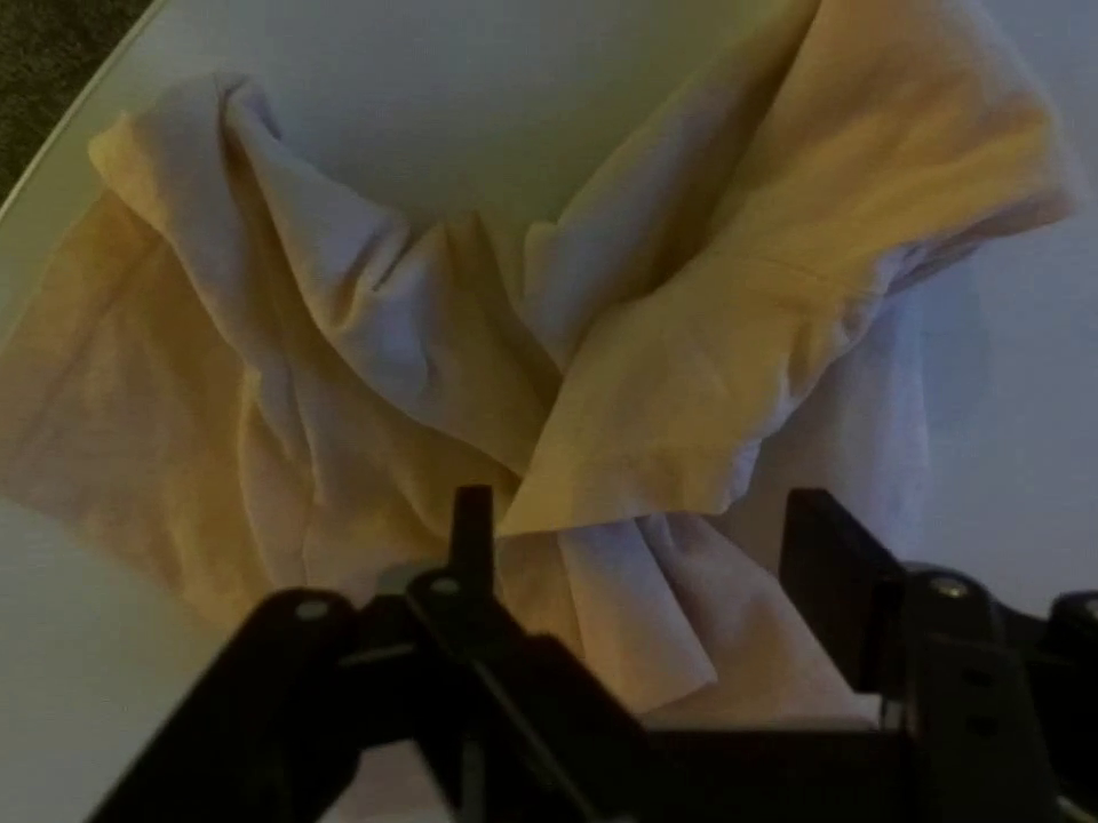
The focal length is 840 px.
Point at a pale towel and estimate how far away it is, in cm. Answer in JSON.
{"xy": [288, 361], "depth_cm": 24.9}
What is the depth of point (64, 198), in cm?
25.5
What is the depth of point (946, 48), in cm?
18.8
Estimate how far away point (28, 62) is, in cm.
93.3
